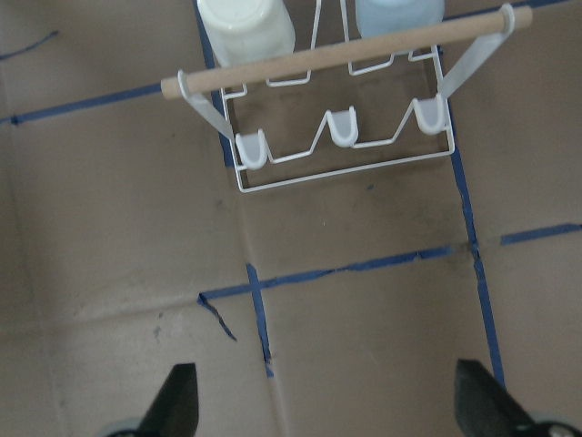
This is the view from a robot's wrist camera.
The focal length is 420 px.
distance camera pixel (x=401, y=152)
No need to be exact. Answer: 454 mm
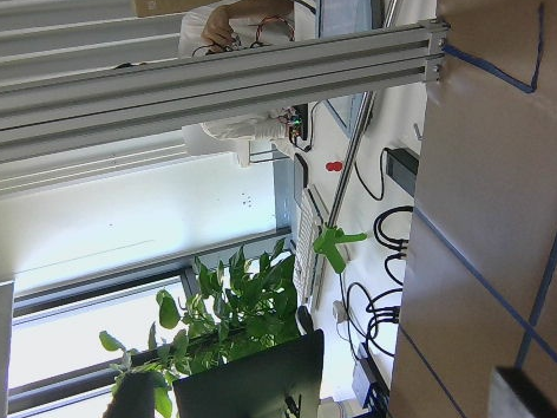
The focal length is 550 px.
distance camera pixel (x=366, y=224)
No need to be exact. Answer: 1125 mm
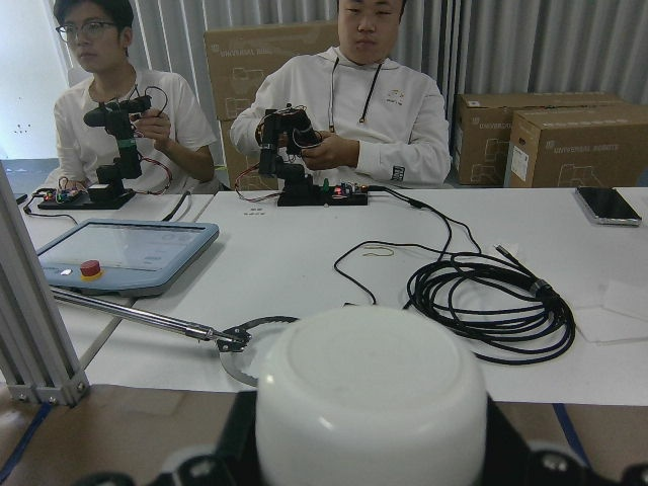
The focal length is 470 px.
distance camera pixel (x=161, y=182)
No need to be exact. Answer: 1390 mm
